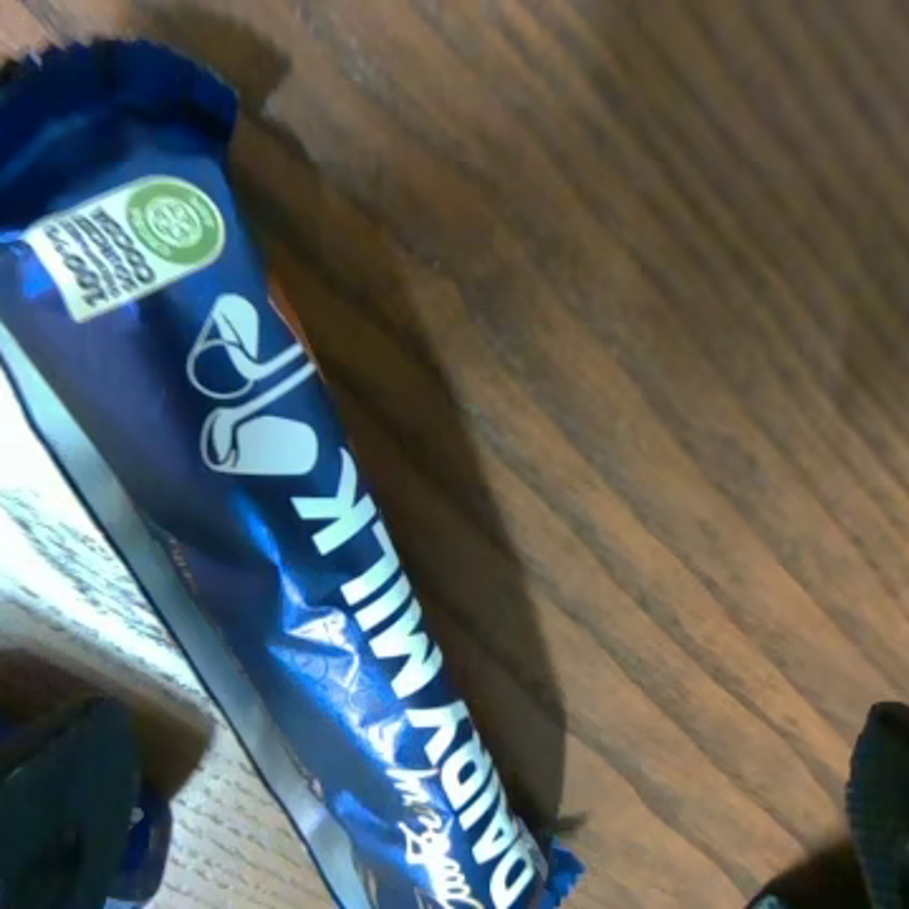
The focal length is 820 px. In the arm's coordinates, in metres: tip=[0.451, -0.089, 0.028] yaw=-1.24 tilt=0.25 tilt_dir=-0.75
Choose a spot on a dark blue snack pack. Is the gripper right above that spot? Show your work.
Dark blue snack pack: pixel (79, 213)
Where the gripper would land: (458, 686)
Offset right in the image ≈ -0.038 m
Offset up in the image ≈ 0.059 m
Image right, in the arm's axes = (cos(yaw), sin(yaw)) = (cos(-1.24), sin(-1.24)) = (0.325, -0.946)
Image up, in the arm's axes = (-sin(yaw), cos(yaw)) = (0.946, 0.325)
Move = offset right × image right + offset up × image up = -0.038 × (0.325, -0.946) + 0.059 × (0.946, 0.325) = (0.043, 0.055) m
Target = tip + move = (0.451, -0.089) + (0.043, 0.055) = (0.494, -0.034) m
Distance to move = √(0.043² + 0.055²) = 0.070 m
Lined up (within 0.02 m)? 0.070 ≥ 0.02, so no
